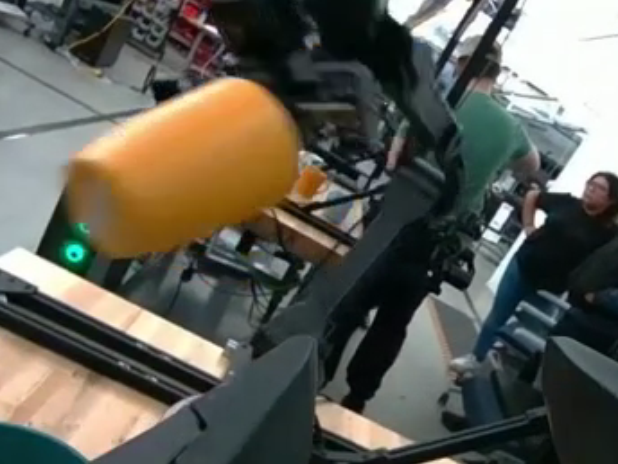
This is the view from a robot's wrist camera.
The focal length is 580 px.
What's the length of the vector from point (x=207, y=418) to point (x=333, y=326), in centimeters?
Approximately 63.8 centimeters.
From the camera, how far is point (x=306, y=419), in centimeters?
Approximately 9.2 centimeters.
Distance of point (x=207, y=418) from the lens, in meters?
Approximately 0.073 meters.
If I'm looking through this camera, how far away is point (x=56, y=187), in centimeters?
Approximately 325.6 centimeters.
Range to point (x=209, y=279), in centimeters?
Approximately 280.4 centimeters.
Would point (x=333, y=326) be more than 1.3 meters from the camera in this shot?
No.
